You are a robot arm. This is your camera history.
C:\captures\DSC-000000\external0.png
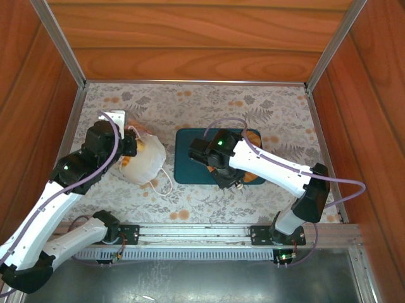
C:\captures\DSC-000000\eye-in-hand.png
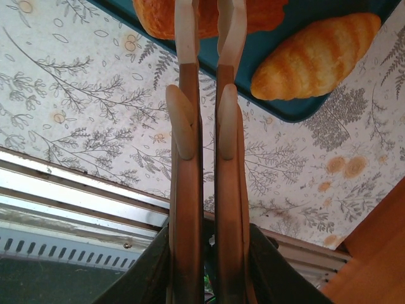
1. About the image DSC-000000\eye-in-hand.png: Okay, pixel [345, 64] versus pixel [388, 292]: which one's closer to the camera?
pixel [345, 64]
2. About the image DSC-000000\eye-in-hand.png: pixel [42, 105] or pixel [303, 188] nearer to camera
pixel [42, 105]
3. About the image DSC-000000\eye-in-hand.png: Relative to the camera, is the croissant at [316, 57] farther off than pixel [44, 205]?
no
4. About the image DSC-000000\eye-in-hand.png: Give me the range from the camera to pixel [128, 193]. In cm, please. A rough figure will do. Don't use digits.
twenty-eight centimetres
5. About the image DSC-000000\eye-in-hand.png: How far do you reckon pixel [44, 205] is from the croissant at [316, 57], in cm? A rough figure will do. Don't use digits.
thirty-one centimetres
